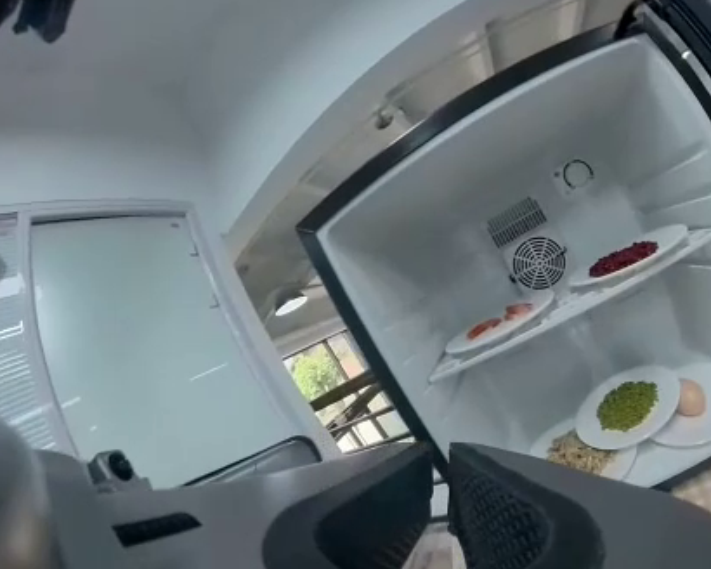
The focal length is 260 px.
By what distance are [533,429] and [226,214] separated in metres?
1.93

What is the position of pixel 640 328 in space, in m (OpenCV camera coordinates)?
(0.426, 0.055, 0.242)

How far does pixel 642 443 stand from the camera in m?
0.14

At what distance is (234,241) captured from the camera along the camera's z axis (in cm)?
179.1

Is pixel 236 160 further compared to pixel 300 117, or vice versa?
pixel 236 160

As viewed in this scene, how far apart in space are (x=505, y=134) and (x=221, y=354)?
1.49 metres

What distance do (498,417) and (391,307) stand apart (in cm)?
26.7

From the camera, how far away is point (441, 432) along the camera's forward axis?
0.769ft

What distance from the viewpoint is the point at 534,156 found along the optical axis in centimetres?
29.2

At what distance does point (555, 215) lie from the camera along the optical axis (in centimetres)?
31.1

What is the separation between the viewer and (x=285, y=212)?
329.5 centimetres

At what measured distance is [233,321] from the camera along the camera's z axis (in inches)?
57.16

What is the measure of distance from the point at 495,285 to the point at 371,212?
0.23m

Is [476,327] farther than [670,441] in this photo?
Yes

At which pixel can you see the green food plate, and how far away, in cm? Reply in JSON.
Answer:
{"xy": [630, 403], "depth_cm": 18.5}

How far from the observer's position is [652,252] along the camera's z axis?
143 mm

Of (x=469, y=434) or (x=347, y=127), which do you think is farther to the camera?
(x=347, y=127)

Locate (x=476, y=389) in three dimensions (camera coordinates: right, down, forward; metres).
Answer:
(0.173, 0.156, 0.338)
